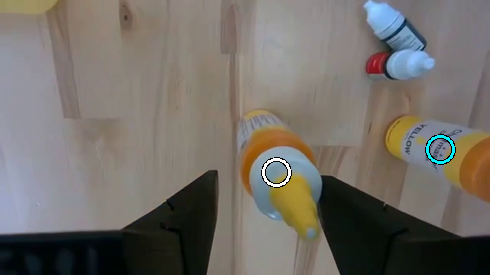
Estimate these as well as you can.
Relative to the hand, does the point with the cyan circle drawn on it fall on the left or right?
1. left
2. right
2
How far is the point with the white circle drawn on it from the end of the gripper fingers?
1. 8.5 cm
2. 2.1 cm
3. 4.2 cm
2
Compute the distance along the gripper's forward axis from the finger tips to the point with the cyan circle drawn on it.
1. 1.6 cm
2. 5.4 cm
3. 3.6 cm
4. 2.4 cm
3
